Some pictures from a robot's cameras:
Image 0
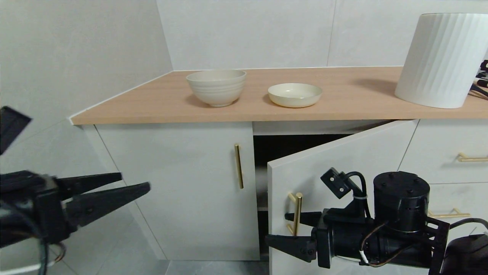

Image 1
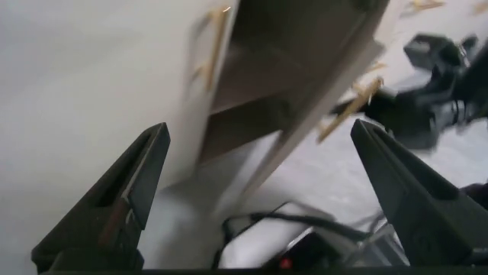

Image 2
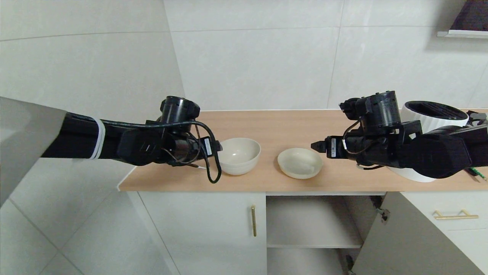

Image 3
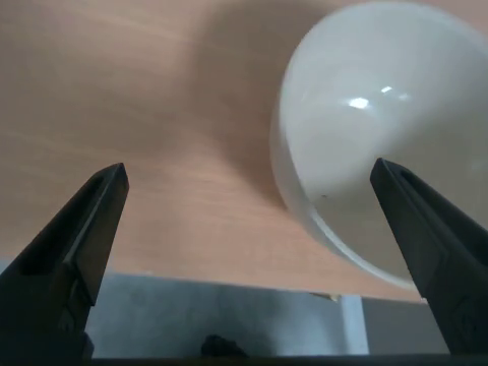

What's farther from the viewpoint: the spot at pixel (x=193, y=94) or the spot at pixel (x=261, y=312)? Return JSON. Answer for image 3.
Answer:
{"value": "spot at pixel (x=261, y=312)"}
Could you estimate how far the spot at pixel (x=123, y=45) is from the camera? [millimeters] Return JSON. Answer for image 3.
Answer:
{"value_mm": 166}
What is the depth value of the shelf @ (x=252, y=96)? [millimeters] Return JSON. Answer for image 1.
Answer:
{"value_mm": 598}
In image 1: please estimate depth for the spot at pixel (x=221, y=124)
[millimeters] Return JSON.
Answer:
{"value_mm": 860}
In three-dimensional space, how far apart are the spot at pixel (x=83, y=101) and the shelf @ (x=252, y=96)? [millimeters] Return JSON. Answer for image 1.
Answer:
{"value_mm": 366}
